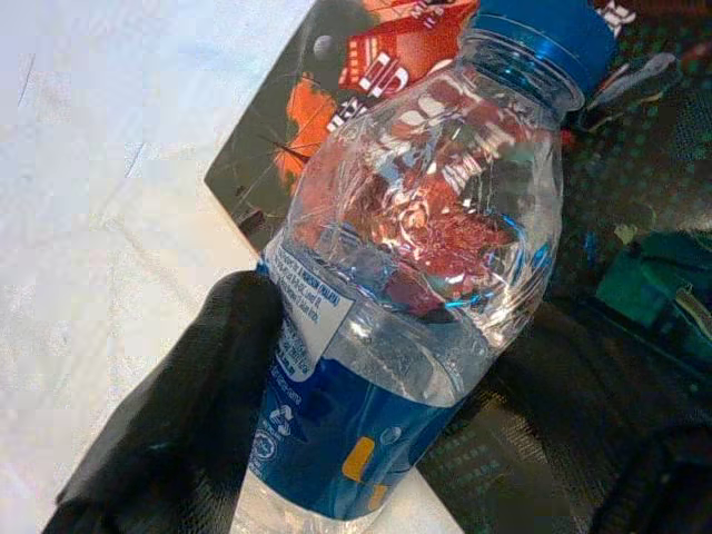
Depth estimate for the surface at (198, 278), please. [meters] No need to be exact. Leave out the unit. 0.19
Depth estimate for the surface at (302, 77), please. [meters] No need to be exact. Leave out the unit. 0.15
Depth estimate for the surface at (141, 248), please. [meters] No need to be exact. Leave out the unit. 0.21
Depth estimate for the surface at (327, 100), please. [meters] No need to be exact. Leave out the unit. 0.15
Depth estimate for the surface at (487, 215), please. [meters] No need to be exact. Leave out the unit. 0.08
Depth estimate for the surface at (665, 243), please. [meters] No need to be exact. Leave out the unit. 0.10
